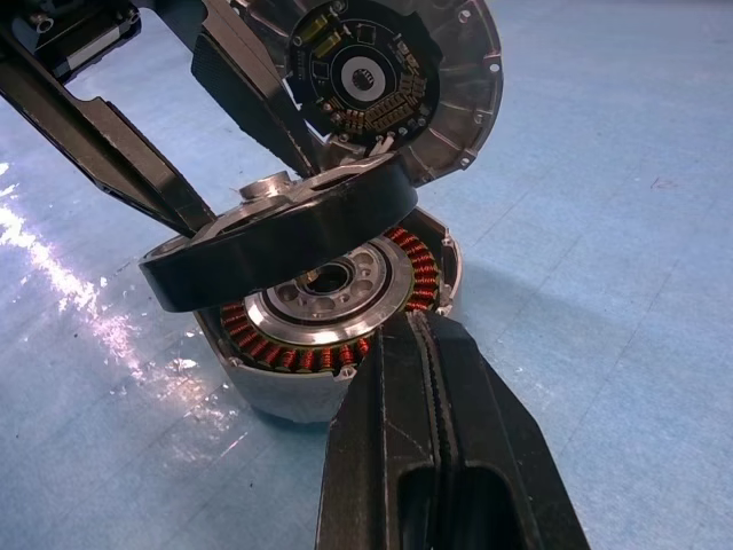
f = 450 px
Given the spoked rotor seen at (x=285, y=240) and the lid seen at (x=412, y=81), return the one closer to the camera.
The spoked rotor
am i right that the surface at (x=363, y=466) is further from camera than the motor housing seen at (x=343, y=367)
No
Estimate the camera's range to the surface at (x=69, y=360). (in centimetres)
20.4 cm
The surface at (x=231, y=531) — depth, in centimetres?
14.2 cm
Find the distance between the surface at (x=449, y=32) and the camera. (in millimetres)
138 mm
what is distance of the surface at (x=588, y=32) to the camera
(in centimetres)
42.0 cm
